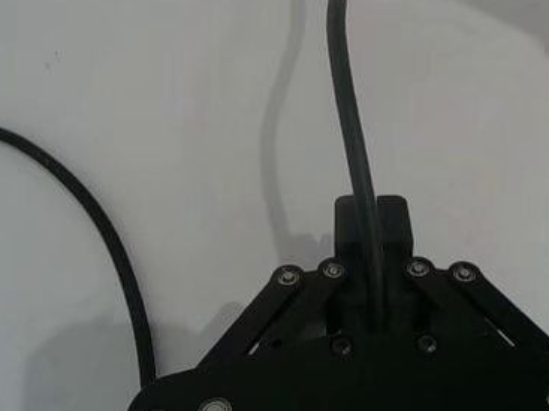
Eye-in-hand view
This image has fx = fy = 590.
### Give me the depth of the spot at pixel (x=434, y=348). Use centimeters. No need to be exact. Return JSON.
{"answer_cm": 11}

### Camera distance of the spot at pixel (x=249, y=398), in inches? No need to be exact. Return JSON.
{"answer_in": 4}

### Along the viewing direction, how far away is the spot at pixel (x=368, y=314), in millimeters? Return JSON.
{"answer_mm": 141}

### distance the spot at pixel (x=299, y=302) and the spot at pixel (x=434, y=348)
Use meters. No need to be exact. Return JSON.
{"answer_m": 0.04}

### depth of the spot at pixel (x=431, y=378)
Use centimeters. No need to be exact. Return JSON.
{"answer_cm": 11}

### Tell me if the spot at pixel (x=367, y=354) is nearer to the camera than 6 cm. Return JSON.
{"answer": false}

